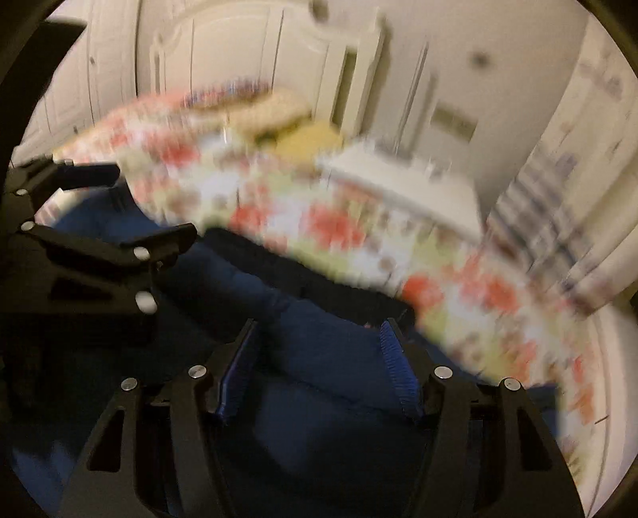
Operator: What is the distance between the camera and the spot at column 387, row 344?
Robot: I'd estimate 10.5 cm.
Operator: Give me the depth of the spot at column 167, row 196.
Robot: I'd say 27.5 cm.
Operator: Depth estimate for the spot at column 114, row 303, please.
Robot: 6.0 cm or so.
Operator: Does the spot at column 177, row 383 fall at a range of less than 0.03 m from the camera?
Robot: no
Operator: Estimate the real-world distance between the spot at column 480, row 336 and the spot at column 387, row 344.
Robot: About 18.0 cm apart.
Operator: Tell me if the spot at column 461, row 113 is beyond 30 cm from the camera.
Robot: yes
